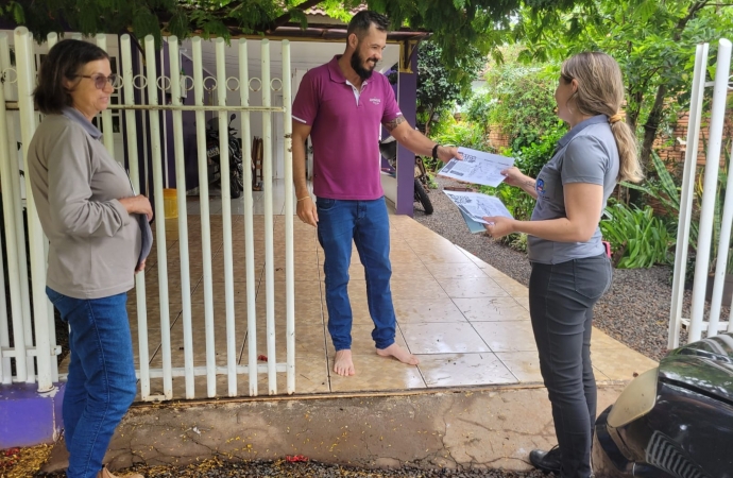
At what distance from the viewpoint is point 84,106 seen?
195cm

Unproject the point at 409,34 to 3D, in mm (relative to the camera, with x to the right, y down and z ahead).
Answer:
(587, -2791, 7773)

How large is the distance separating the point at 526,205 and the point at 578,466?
668cm

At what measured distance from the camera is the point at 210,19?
4051mm

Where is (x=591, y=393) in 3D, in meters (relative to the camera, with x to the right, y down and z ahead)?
(0.94, 0.64, 2.37)

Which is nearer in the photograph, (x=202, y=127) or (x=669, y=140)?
(x=202, y=127)

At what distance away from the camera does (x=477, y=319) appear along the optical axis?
427 centimetres

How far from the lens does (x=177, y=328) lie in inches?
159

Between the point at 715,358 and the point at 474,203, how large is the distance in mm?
1058

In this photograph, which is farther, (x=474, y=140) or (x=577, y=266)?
(x=474, y=140)

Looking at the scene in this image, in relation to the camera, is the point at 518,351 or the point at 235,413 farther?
the point at 518,351

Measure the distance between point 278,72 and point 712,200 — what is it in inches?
367

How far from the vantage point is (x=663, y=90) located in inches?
282

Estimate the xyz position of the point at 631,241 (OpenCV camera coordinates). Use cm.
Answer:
(304, 3, 652)

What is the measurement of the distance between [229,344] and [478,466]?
1357 mm

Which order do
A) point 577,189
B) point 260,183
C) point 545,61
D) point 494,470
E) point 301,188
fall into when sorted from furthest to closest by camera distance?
1. point 260,183
2. point 545,61
3. point 301,188
4. point 494,470
5. point 577,189

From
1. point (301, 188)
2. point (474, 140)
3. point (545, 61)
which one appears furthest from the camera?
point (474, 140)

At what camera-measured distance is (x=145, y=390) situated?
2936mm

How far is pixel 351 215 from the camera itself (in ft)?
10.5

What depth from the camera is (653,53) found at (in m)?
6.44

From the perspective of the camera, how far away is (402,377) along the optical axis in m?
3.24

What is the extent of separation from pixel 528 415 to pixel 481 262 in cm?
333

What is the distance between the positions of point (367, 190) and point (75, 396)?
1.73m
